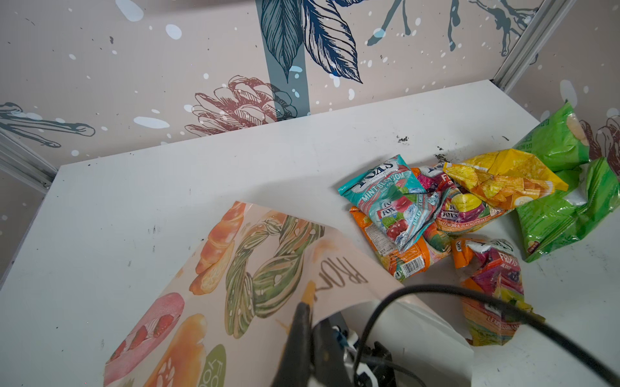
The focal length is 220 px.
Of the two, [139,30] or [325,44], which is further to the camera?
[325,44]

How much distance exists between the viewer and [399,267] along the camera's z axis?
1.036 ft

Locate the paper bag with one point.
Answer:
[255, 268]

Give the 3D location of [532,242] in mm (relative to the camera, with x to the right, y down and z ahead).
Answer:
(350, 79, 340)

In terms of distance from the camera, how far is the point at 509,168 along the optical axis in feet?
1.055

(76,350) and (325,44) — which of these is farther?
(325,44)

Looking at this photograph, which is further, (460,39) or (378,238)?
(460,39)

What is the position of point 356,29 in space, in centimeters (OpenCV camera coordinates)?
(10.0, -31.3, 45.9)

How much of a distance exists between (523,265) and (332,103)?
484mm

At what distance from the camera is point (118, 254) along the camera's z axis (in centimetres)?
38.1

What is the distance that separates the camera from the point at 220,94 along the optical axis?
488 mm

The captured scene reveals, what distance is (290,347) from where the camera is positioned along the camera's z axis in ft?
0.227

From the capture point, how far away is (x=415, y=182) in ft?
1.236

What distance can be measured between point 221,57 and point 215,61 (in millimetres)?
15

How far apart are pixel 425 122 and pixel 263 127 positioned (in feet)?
1.298

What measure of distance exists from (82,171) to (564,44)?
3.680 ft

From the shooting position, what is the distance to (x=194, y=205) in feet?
1.408

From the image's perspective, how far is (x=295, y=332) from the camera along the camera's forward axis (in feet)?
0.247
